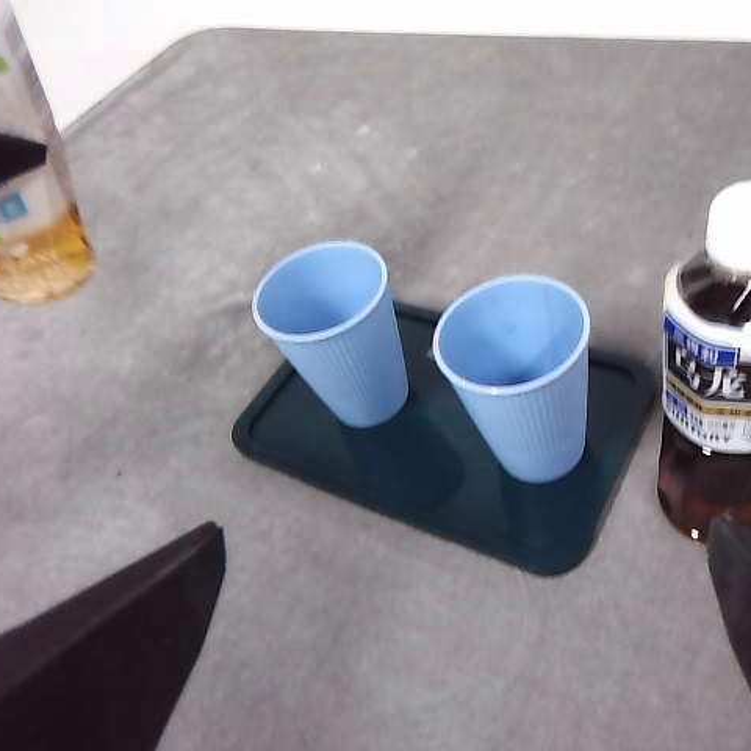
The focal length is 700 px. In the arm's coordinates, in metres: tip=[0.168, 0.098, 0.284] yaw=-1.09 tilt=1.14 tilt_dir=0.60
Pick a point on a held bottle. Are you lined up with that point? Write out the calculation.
Held bottle: pixel (10, 190)
Going straight down, the gripper lands: below the image
Offset right in the image ≈ -0.194 m
Offset up in the image ≈ 0.189 m
Image right, in the arm's axes = (cos(yaw), sin(yaw)) = (cos(-1.09), sin(-1.09)) = (0.462, -0.887)
Image up, in the arm's axes = (-sin(yaw), cos(yaw)) = (0.887, 0.462)
Move = offset right × image right + offset up × image up = -0.194 × (0.462, -0.887) + 0.189 × (0.887, 0.462) = (0.078, 0.259) m
Goal = tip + move = (0.168, 0.098) + (0.078, 0.259) = (0.246, 0.357) m
Length of the move = √(0.078² + 0.259²) = 0.270 m
Lined up (within 0.02 m)? 0.270 ≥ 0.02, so no
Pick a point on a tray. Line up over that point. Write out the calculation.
Tray: pixel (423, 470)
Going straight down, the gripper lands: below the image
Offset right in the image ≈ -0.092 m
Offset up in the image ≈ 0.199 m
Image right, in the arm's axes = (cos(yaw), sin(yaw)) = (cos(-1.09), sin(-1.09)) = (0.462, -0.887)
Image up, in the arm's axes = (-sin(yaw), cos(yaw)) = (0.887, 0.462)
Move = offset right × image right + offset up × image up = -0.092 × (0.462, -0.887) + 0.199 × (0.887, 0.462) = (0.134, 0.174) m
Goal = tip + move = (0.168, 0.098) + (0.134, 0.174) = (0.302, 0.272) m
Length of the move = √(0.134² + 0.174²) = 0.220 m
Lined up before moving (within 0.02 m)? 0.220 ≥ 0.02, so no
